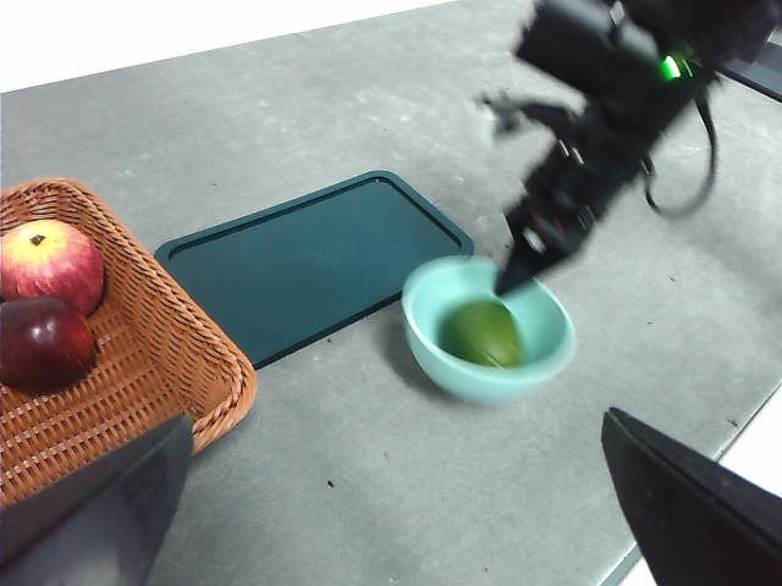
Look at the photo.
If the gripper needs to reach the red apple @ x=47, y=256, does it go right or left from the camera's viewpoint?
=> left
If this photo were rotated 180 degrees, would the red apple end up left of centre?
=> no
